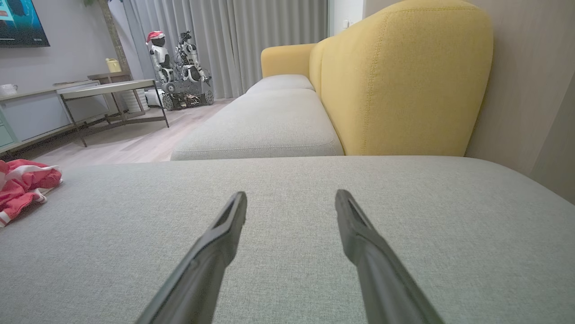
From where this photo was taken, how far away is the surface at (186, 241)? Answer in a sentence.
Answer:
In camera coordinates, the surface at (186, 241) has a depth of 270 mm.
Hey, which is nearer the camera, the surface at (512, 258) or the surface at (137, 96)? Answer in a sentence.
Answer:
In this photo, of the surface at (512, 258) and the surface at (137, 96), the one closer to the camera is the surface at (512, 258).
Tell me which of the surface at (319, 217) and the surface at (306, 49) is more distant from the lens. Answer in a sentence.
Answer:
Between the surface at (319, 217) and the surface at (306, 49), the one lying at greater depth is the surface at (306, 49).
